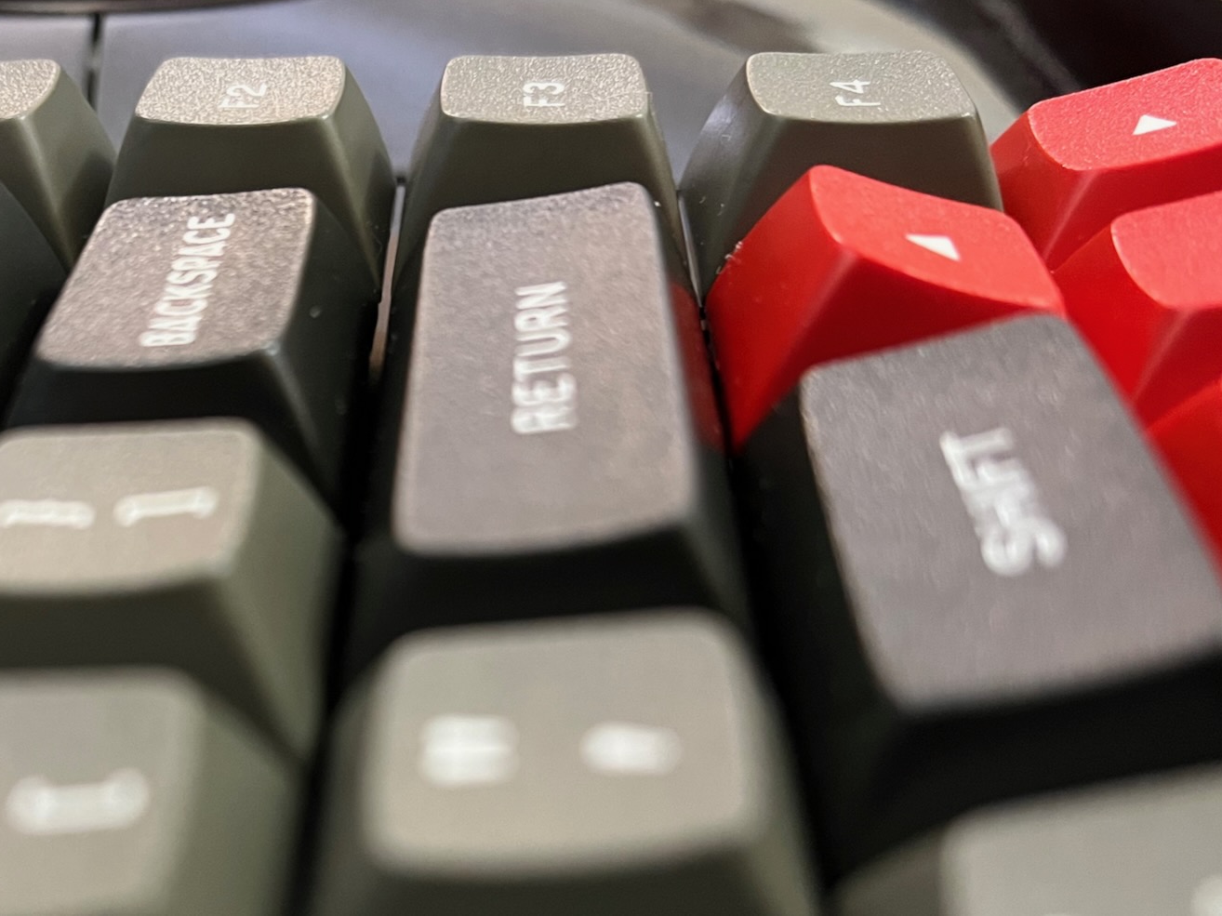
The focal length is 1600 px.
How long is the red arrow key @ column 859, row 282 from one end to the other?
16 mm
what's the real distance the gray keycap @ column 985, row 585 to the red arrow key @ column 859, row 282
21 mm
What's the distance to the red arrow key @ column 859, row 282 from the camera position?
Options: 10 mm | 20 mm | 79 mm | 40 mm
79 mm
